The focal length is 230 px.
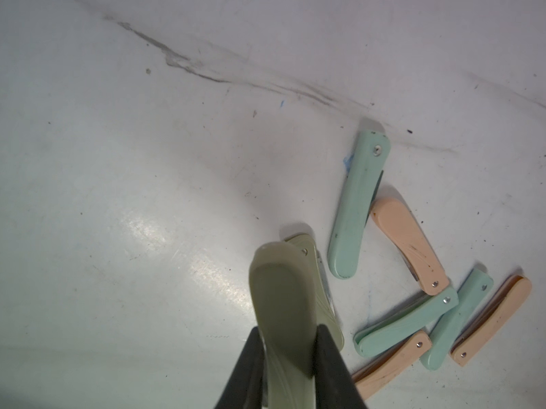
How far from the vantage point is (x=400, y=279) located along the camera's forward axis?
0.184m

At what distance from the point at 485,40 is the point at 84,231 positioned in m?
0.272

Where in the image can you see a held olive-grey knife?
(279, 294)

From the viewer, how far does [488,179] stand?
0.576 ft

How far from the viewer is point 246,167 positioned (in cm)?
13.9

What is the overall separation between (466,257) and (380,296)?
0.084 m

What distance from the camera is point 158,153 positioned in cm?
12.8

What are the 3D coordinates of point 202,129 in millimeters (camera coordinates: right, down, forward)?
(-39, -39, 130)

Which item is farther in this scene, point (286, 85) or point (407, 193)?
point (407, 193)

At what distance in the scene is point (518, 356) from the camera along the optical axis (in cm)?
24.4

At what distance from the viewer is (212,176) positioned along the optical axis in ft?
0.448

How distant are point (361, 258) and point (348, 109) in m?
0.100

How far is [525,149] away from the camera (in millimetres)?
175

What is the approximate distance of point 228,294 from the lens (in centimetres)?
15.8

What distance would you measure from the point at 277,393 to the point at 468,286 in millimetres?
201

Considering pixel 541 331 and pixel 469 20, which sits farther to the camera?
pixel 541 331

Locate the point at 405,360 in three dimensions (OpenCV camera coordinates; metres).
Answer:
(0.115, 0.128, 0.196)

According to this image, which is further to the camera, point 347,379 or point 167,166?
point 167,166
